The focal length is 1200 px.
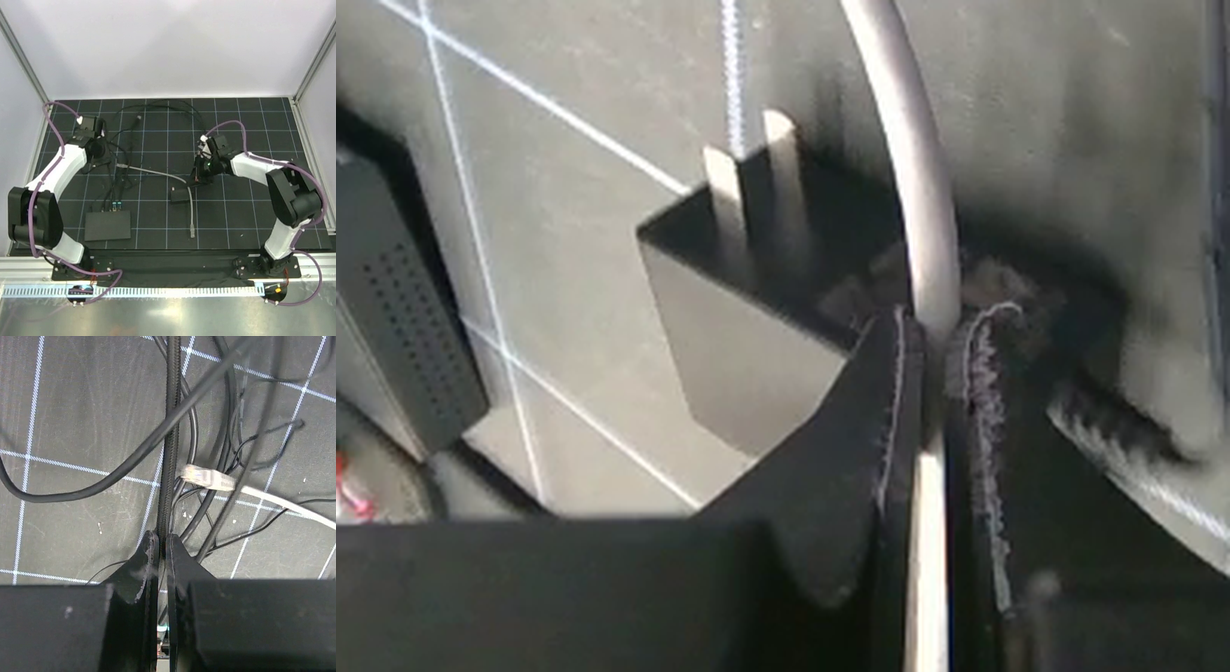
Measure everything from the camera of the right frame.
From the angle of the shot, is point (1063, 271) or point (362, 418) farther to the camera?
point (362, 418)

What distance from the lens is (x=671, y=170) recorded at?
0.795 ft

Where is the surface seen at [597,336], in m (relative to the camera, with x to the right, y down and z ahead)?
(-0.045, -0.001, 0.311)

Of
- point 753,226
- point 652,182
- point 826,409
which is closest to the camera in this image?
point 826,409

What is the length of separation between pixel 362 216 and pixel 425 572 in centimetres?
32.1

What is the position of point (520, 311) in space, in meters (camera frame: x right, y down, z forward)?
(-0.070, -0.008, 0.339)

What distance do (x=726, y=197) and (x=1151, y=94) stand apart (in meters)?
0.073

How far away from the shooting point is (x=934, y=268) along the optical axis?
0.439 ft

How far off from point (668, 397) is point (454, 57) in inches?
3.71

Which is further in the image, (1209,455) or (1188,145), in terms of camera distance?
(1209,455)

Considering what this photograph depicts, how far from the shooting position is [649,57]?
0.741 ft

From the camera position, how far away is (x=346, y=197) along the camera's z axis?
33.4cm

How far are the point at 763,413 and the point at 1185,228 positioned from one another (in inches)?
2.88

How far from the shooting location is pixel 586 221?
283 millimetres

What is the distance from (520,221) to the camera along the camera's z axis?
0.308 metres

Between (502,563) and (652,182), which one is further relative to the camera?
(652,182)

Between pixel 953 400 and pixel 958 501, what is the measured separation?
2.5cm

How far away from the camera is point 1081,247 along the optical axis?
16.9cm

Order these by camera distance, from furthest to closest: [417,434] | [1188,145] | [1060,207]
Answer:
1. [417,434]
2. [1060,207]
3. [1188,145]

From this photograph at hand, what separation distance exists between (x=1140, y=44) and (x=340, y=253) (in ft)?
0.836

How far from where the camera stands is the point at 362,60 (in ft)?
1.074

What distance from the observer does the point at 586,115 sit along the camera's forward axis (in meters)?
0.255

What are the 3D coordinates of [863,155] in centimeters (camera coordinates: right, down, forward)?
(1.3, -3.0, 19.4)
